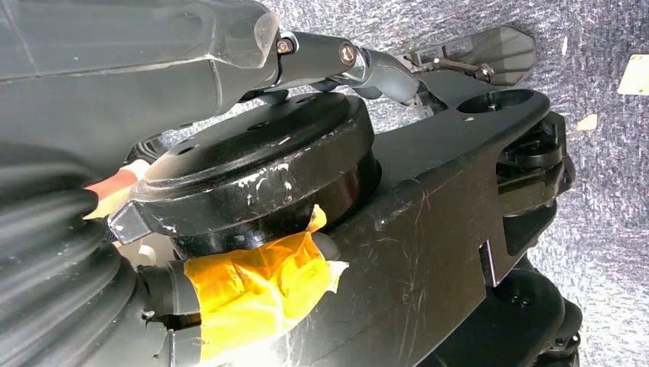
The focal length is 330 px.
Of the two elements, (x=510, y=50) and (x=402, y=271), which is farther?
(x=510, y=50)

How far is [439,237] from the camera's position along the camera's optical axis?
167mm

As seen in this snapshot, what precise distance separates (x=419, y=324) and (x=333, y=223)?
79 mm

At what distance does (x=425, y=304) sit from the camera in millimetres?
172

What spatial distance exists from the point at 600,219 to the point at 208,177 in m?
0.748

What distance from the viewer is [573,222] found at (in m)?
0.643

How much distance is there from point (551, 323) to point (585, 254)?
50.7cm

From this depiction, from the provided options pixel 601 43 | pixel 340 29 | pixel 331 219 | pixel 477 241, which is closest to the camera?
pixel 331 219

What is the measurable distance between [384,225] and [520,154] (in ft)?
0.422

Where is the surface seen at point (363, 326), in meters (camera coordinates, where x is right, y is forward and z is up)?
(0.017, 0.154, -0.066)

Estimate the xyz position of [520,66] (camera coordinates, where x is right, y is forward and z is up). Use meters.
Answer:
(0.316, 0.533, 0.195)

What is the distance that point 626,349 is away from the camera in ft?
2.458

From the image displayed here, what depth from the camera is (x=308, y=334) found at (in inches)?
5.57

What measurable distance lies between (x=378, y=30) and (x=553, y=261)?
2.014 feet

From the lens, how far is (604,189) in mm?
582

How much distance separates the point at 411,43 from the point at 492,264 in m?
0.514

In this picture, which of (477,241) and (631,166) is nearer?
(477,241)

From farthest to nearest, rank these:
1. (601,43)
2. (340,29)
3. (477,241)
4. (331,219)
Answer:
(340,29), (601,43), (477,241), (331,219)

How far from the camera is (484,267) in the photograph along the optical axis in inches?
7.82

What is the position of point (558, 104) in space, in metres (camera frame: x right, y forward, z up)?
(0.387, 0.544, 0.137)

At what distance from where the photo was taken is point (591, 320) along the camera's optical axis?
0.751 metres

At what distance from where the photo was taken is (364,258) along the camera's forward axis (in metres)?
0.145

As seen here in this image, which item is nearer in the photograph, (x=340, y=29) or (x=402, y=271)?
(x=402, y=271)
